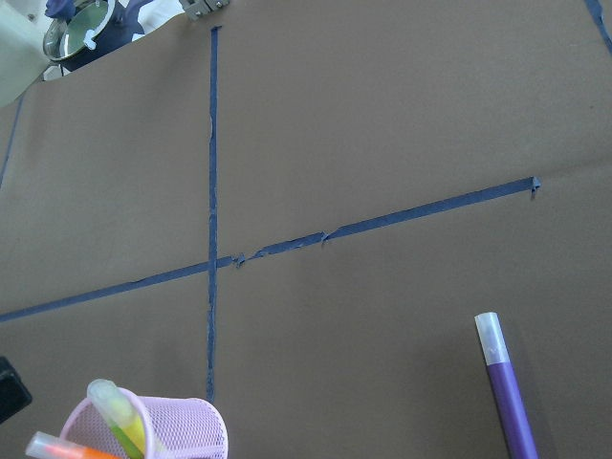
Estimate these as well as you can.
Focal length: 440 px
**Question:** How far is point [167, 322] from me, looking through this camera?
[A] 0.125 m [B] 0.237 m [C] 0.066 m [D] 0.448 m
**Answer:** D

**Question:** What's the camera's distance to point [282, 276]?
[A] 0.210 m [B] 0.055 m [C] 0.413 m [D] 0.107 m
**Answer:** C

**Question:** What's the depth to point [397, 297]?
[A] 0.634 m [B] 0.361 m
**Answer:** B

**Question:** Checking: how far is point [32, 345] from my camera right now?
[A] 0.520 m [B] 0.259 m
**Answer:** A

**Question:** Estimate the camera's range to point [206, 102].
[A] 0.267 m [B] 0.550 m
**Answer:** B

**Question:** What's the as-the-crow-flies distance from point [206, 102] to point [167, 322]?
[A] 0.272 m [B] 0.392 m [C] 0.565 m
**Answer:** A

**Question:** please estimate depth for point [52, 382]
[A] 0.956 m [B] 0.485 m
**Answer:** B

